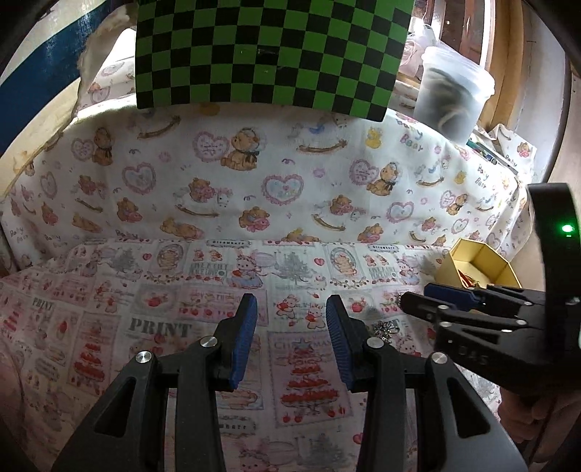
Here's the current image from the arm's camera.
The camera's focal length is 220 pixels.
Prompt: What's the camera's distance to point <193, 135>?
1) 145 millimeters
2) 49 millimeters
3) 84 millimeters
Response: 1) 145 millimeters

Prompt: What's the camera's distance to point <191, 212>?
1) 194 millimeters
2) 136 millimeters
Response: 1) 194 millimeters

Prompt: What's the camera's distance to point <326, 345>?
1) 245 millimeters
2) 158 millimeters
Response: 2) 158 millimeters

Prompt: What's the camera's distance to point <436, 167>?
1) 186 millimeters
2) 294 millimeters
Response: 1) 186 millimeters

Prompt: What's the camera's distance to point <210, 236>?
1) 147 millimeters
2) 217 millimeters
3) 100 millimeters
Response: 2) 217 millimeters

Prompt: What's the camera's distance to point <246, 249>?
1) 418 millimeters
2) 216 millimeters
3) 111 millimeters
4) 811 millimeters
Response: 2) 216 millimeters

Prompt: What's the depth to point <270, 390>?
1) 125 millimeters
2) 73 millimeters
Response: 1) 125 millimeters

